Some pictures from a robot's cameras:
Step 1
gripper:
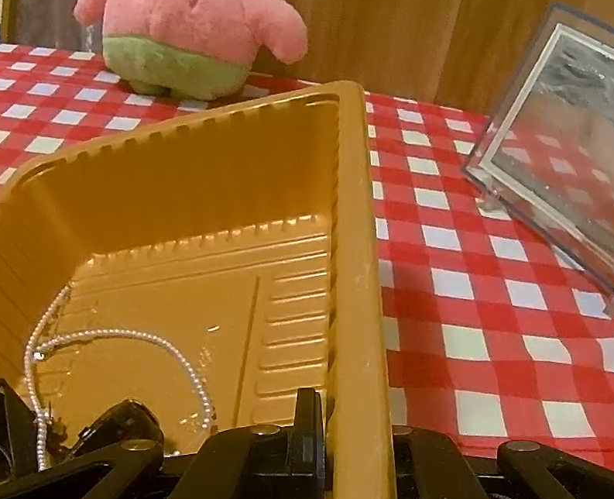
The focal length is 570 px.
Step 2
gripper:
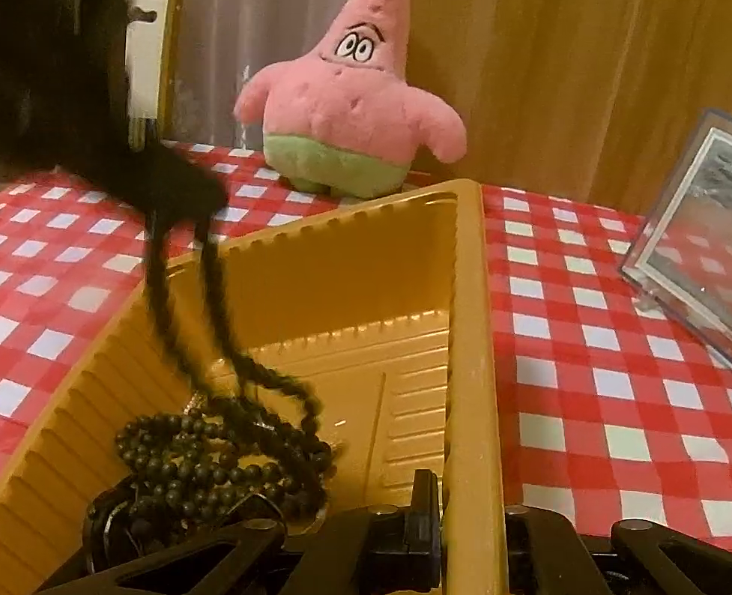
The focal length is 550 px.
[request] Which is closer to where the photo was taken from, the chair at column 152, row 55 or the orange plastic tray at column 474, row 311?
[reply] The orange plastic tray, it seems.
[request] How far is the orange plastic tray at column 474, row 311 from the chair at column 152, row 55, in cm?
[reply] About 152.4cm, straight-line.
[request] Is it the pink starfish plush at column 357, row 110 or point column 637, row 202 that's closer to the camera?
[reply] The pink starfish plush at column 357, row 110 is closest.
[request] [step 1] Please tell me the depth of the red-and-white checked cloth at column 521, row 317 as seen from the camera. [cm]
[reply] Its depth is about 35.4cm.
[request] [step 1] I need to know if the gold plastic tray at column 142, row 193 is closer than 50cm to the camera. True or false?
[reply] true
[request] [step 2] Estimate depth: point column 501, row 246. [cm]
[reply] It's 49.9cm away.
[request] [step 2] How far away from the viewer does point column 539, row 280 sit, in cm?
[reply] Maybe 44.9cm.
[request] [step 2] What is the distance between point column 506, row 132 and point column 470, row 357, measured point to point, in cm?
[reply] That's roughly 50.7cm.
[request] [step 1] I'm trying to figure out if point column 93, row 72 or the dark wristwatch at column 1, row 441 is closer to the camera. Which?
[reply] Going with the dark wristwatch at column 1, row 441.
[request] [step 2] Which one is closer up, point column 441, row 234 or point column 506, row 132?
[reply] Point column 441, row 234.
